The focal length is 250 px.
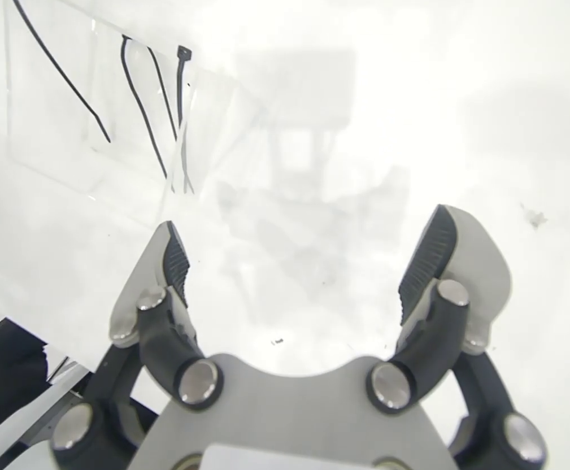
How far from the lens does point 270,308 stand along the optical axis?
0.215 metres

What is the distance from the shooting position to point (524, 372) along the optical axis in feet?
0.639

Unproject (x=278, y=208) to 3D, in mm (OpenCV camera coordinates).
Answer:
(-4, -19, 172)

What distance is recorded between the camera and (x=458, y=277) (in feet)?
0.253

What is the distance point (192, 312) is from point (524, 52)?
11.09 inches

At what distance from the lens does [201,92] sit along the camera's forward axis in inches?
5.70

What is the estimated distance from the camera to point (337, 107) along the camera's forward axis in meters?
0.134

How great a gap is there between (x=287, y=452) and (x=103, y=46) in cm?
20.9

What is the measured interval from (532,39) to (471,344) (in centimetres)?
14.3

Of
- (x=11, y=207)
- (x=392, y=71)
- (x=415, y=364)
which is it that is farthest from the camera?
(x=11, y=207)

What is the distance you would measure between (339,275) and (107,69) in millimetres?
202

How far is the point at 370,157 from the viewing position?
0.144 meters

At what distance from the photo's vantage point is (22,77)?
0.532ft

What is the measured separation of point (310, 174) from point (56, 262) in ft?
0.788

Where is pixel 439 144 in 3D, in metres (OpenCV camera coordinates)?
(0.088, -0.052, 0.133)

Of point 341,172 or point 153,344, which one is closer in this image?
point 153,344

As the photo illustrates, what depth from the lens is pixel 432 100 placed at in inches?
4.87

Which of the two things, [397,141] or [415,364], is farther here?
[397,141]

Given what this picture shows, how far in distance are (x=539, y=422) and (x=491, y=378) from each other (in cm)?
23.5

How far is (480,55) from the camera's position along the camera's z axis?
111mm

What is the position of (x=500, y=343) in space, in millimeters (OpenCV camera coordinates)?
(157, 77, 187)

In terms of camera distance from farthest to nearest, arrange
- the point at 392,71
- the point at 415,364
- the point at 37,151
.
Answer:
the point at 37,151, the point at 392,71, the point at 415,364

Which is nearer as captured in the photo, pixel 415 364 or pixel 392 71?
pixel 415 364
